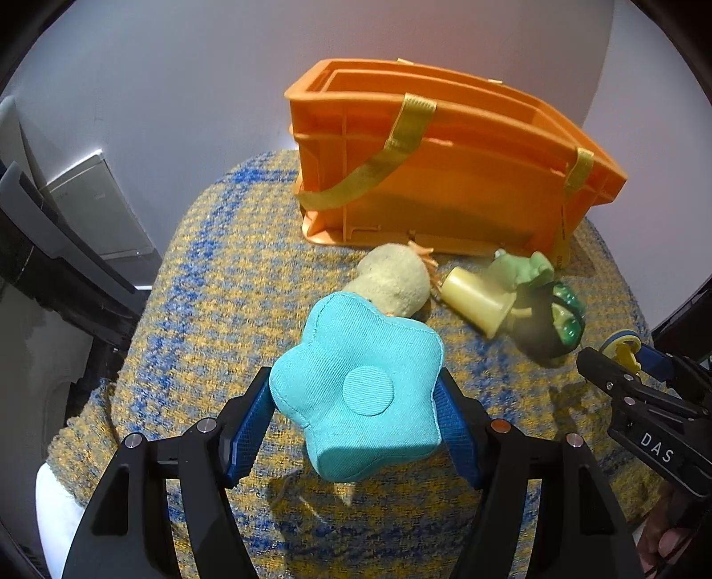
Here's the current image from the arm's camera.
**Point (355, 382) to the teal star-shaped plush cushion near (356, 392), how far in meters?**
roughly 0.004 metres

**need distance point (457, 506) to point (151, 438)
(Unit: meters)**
roughly 0.226 metres

**Determine whether point (570, 189) is located at a distance greater than 0.3 metres from the camera.**
nope

